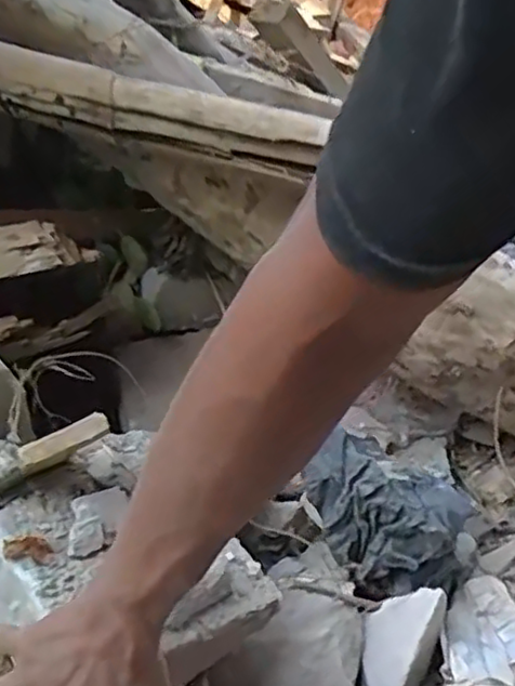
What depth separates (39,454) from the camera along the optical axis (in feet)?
1.680

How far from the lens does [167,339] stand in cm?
90.8

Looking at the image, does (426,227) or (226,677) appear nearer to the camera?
(426,227)

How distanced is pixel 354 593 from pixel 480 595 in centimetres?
15.9

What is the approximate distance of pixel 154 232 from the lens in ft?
2.867

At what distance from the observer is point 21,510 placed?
1.770 ft

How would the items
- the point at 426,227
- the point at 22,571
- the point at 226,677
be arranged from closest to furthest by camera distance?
the point at 426,227 < the point at 22,571 < the point at 226,677

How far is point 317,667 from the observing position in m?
0.623

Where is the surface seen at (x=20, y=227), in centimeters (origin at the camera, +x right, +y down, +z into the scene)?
(-22.4, -10.7, 67.5)

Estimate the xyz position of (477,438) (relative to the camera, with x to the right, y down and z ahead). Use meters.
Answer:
(0.307, 0.136, 1.001)

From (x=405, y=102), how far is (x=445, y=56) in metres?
0.018

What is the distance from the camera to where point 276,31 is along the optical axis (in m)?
1.217

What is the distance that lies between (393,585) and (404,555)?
0.042 metres

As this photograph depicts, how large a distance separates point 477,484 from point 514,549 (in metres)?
0.113

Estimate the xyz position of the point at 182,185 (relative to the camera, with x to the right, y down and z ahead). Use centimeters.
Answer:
(-7.6, -15.5, 72.1)

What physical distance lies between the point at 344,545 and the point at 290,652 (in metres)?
0.112

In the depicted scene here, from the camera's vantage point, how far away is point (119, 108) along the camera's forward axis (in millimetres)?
638

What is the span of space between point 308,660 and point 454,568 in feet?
0.639

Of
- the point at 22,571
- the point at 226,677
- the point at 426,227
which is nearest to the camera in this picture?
the point at 426,227

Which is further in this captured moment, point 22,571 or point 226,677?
point 226,677

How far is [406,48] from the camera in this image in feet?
0.757

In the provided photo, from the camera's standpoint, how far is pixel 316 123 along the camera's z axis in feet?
2.059
